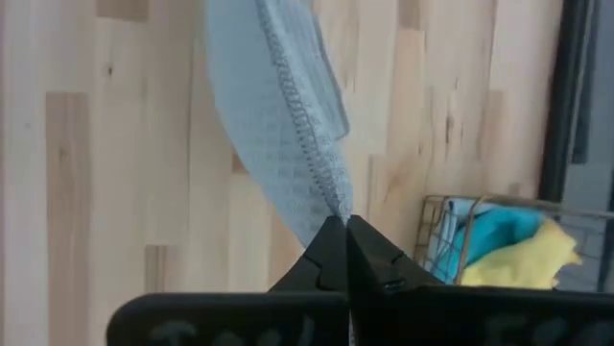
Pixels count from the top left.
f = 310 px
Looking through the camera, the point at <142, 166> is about 316 millimetres away.
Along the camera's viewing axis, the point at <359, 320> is 78 millimetres out.
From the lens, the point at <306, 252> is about 77 millimetres away.
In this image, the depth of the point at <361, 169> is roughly 364 millimetres.
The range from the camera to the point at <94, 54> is 298 millimetres.
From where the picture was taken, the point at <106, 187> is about 312 millimetres away.
